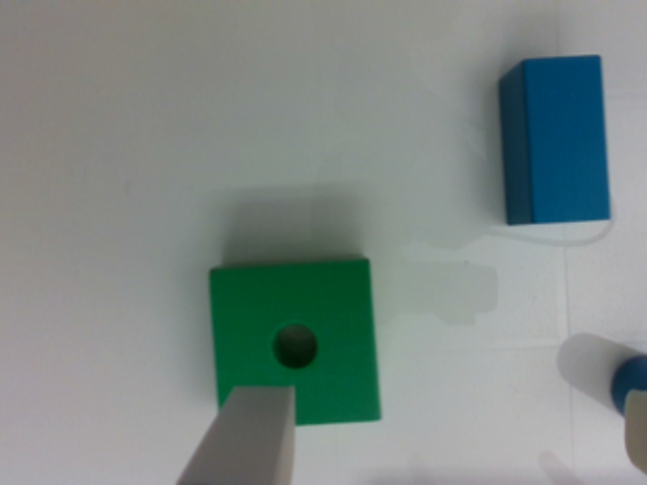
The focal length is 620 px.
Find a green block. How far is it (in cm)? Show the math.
Location: (296, 340)
Endpoints: (289, 266), (300, 423)
Apparent span = sqrt((300 - 289)^2 + (423 - 266)^2) = 157 px
Physical span ≈ 5.8 cm
Depth = focal length * physical span / apparent span = 620 * 5.8 / 157 = 22.9 cm
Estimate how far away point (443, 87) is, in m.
0.252
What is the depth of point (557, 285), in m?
0.255
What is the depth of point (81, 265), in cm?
25.5
